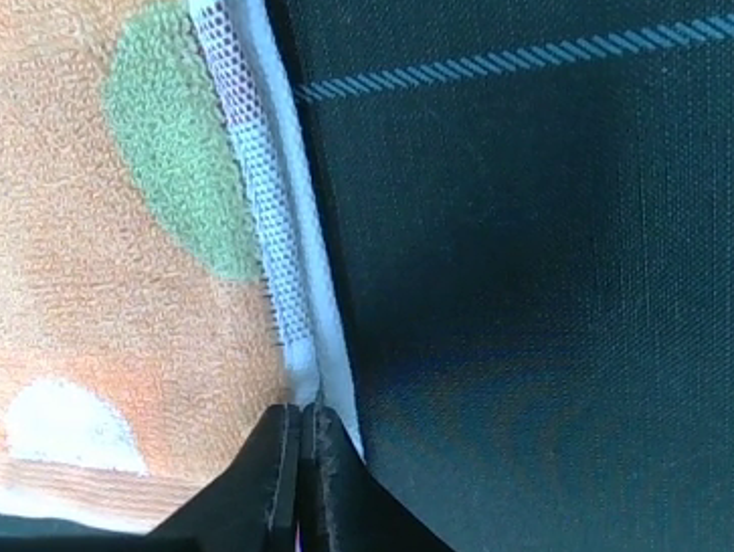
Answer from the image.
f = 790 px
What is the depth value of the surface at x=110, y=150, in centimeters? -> 13.6 centimeters
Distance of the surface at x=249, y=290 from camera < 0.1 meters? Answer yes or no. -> No
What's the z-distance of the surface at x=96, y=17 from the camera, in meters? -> 0.125 meters
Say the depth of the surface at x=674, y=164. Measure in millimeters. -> 114 millimeters
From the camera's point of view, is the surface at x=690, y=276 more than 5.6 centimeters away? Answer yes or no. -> Yes
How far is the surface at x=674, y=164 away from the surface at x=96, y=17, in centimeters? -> 9.0 centimeters
